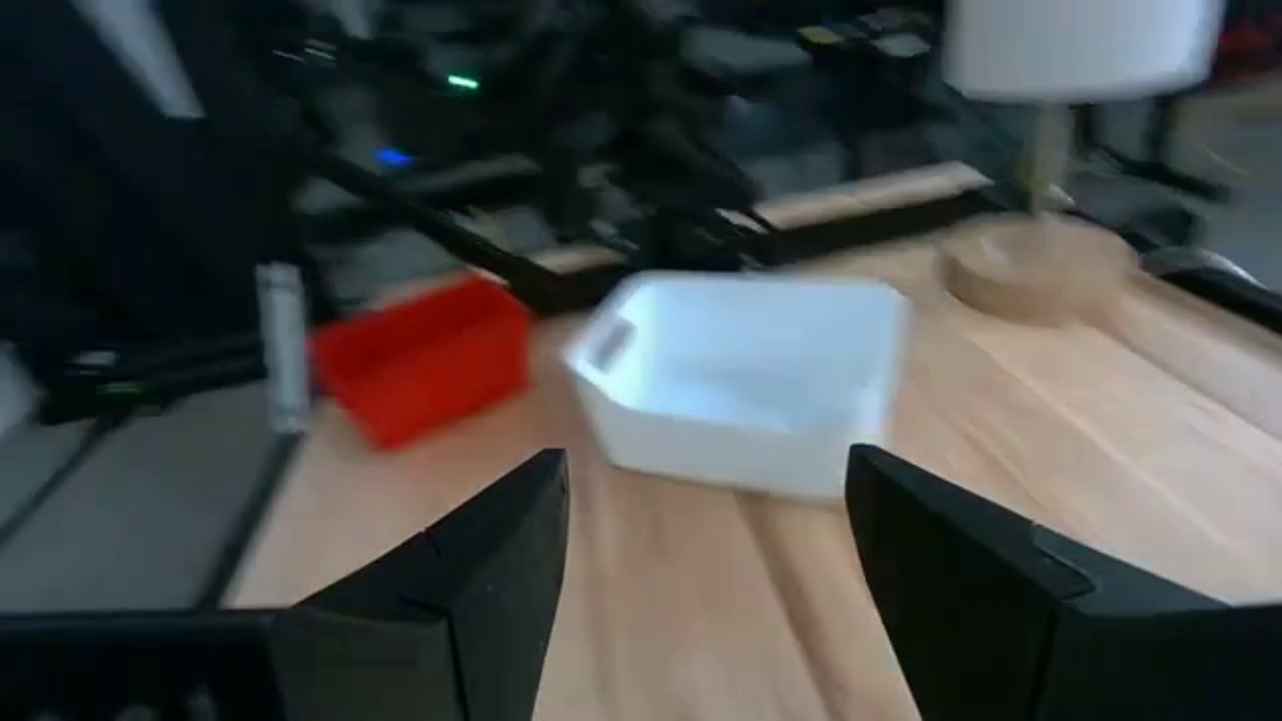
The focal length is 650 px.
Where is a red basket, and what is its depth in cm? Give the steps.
Location: (421, 361)
Endpoints: (335, 396), (528, 330)
Size in pixels = sqrt((528 - 335)**2 + (396 - 330)**2) = 204 px
True size ~ 14.8 cm
Depth = focal length * true size / size in pixels = 650 * 14.8 / 204 = 47.2 cm
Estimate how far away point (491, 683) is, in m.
0.07
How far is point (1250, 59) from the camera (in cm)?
356.5
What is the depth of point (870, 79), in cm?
258.1
